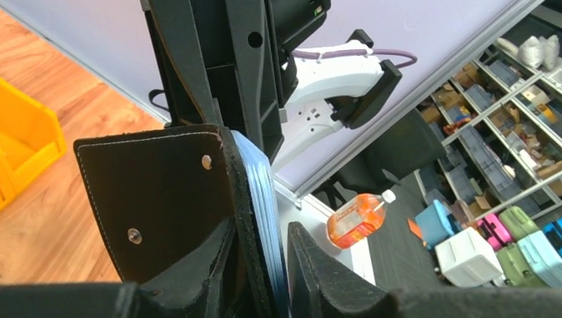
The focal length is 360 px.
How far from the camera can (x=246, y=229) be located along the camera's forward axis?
11.3cm

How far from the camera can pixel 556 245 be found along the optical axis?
3.534 metres

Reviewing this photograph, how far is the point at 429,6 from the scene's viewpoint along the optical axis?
0.748 m

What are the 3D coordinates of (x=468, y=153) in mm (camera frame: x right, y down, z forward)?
(2531, -69, 4963)

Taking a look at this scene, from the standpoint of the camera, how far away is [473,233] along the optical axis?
3.693 m

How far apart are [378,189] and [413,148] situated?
0.384 m

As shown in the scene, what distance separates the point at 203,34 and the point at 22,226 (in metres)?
0.442

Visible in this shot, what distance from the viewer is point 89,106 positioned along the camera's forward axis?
69.2 centimetres

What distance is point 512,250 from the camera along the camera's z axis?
3.782 metres

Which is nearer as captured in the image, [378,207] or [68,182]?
[68,182]

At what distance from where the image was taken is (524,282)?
3545 mm

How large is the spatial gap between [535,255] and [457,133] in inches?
79.51

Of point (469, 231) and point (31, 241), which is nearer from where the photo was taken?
point (31, 241)

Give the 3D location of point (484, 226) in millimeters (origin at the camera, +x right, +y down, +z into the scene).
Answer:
(2308, 776, 4126)

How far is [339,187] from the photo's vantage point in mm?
2829

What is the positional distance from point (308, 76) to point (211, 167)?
0.297m

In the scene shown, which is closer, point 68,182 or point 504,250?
point 68,182
